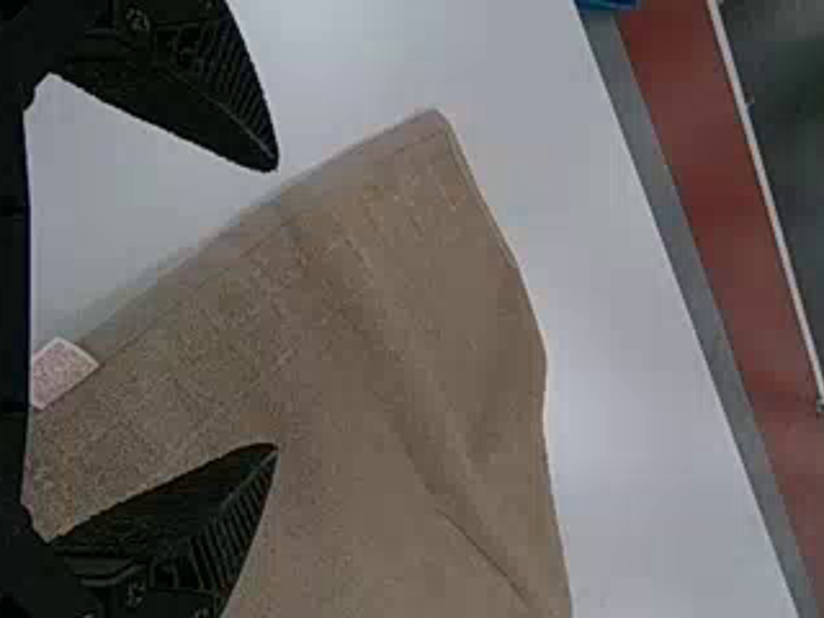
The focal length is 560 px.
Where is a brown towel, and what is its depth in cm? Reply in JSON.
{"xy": [336, 341], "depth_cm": 33.5}
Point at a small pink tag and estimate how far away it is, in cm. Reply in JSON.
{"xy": [63, 364], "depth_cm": 24.5}
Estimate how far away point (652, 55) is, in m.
2.22
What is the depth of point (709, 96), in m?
2.55
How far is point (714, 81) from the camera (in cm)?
260.7
